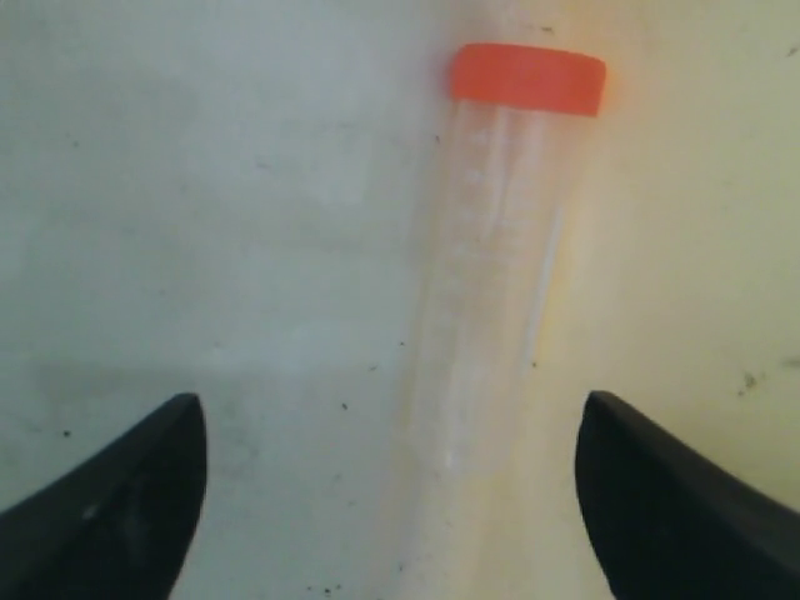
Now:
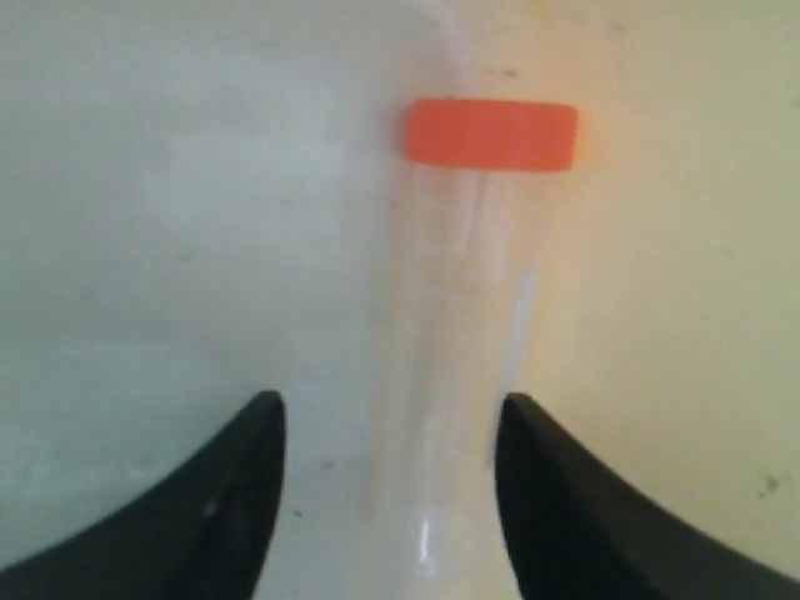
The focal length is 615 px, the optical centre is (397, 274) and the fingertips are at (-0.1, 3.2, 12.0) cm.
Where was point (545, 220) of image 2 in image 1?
[574, 162]
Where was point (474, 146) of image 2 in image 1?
[519, 84]
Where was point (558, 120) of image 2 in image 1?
[590, 69]
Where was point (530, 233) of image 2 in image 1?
[560, 172]
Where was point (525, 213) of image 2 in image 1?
[556, 154]
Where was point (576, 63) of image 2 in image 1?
[609, 24]
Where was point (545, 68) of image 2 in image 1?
[580, 27]
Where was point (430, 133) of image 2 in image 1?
[480, 71]
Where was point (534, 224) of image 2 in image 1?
[564, 164]
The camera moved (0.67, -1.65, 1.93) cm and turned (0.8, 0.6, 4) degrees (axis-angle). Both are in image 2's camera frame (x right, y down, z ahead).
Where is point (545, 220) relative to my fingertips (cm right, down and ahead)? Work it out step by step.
In image 1: (574, 162)
Lens distortion: small
Corrected for the turn = (574, 162) rotated by (-0.8, -0.6, -4) degrees = (559, 159)
Shift in y = 159 − 220 = -61 px
Pixels from centre = 159 − 274 = -115 px
Depth = (focal length × move down − pixels from centre × move ahead) / shift = (615 × (-1.65) − (-115) × 1.93) / (-61) = (-1014.75 − (-221.95)) / (-61) = -792.8 / (-61) = 13.0 cm
Right of the camera = (x − centre x) × depth / focal length = (545 − 397) × 13.0 / 615 = 3.1 cm
Down from the camera = (y − centre y) × depth / focal length = (220 − 274) × 13.0 / 615 = -1.1 cm
From the fingertips = (right, down, depth) − fingertips = (3.1, -1.1, 13.0) − (-0.1, 3.2, 12.0) = (3.2, -4.3, 1.0) cm
Between the fingers? no
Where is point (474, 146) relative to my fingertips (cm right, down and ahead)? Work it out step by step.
In image 1: (519, 84)
Lens distortion: small
Corrected for the turn = (519, 84) rotated by (-0.8, -0.6, -4) degrees = (499, 86)
Shift in y = 86 − 146 = -60 px
Pixels from centre = 86 − 274 = -188 px
Depth = (focal length × move down − pixels from centre × move ahead) / shift = (615 × (-1.65) − (-188) × 1.93) / (-60) = (-1014.75 − (-362.84)) / (-60) = -651.91 / (-60) = 10.9 cm
Right of the camera = (x − centre x) × depth / focal length = (474 − 397) × 10.9 / 615 = 1.4 cm
Down from the camera = (y − centre y) × depth / focal length = (146 − 274) × 10.9 / 615 = -2.3 cm
From the fingertips = (right, down, depth) − fingertips = (1.4, -2.3, 10.9) − (-0.1, 3.2, 12.0) = (1.5, -5.5, -1.1) cm
Between the fingers? no
